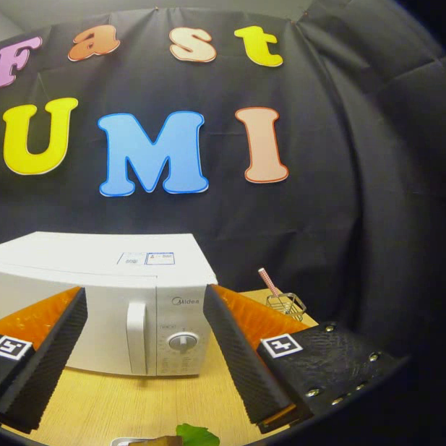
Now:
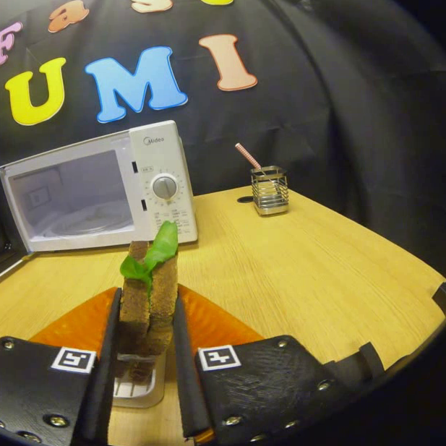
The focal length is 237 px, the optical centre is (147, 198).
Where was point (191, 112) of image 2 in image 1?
[209, 202]
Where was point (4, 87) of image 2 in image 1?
[2, 116]
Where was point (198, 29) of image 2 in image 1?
[238, 95]
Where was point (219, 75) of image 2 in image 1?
[249, 161]
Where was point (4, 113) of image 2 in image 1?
out of view
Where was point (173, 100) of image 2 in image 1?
[191, 184]
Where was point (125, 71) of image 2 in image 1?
[144, 136]
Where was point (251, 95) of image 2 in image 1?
[277, 191]
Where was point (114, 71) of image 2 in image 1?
[132, 133]
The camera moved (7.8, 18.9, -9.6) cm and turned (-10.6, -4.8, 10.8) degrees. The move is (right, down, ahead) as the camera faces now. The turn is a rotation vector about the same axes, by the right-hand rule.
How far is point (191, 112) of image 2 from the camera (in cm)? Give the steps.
Same point in image 1: (209, 202)
Lens distortion: too large to triangulate
Depth by eye ≈ 76.3 cm
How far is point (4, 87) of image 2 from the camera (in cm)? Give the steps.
Same point in image 1: (2, 116)
Lens distortion: too large to triangulate
Depth by eye ≈ 84.3 cm
